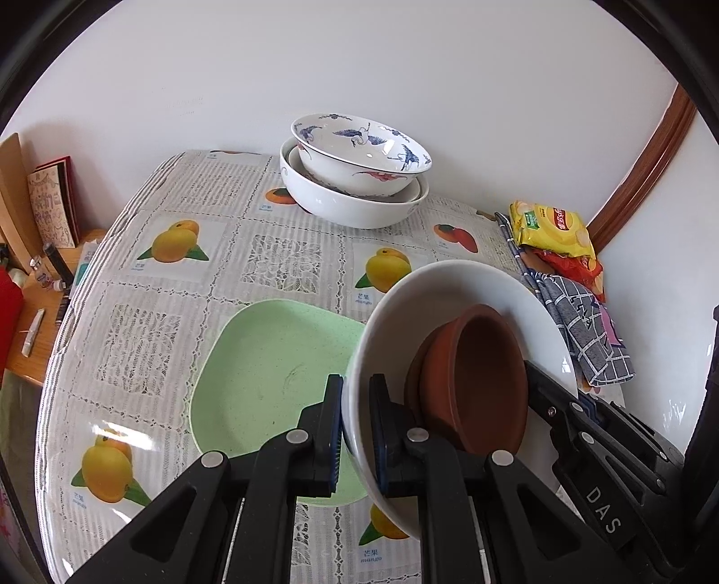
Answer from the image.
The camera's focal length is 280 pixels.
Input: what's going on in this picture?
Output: black gripper jaws are by a tilted white bowl with a brown bowl inside it, over a table with a fruit-print cloth, a green plate and more bowls stacked at the back.
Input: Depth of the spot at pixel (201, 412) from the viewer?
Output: Somewhere near 155 mm.
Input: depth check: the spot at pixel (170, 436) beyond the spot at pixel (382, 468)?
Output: yes
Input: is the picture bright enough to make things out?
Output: yes, it's well lit
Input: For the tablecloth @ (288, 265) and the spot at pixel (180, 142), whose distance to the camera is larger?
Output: The spot at pixel (180, 142), by depth.
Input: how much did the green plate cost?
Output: can't tell from a photo
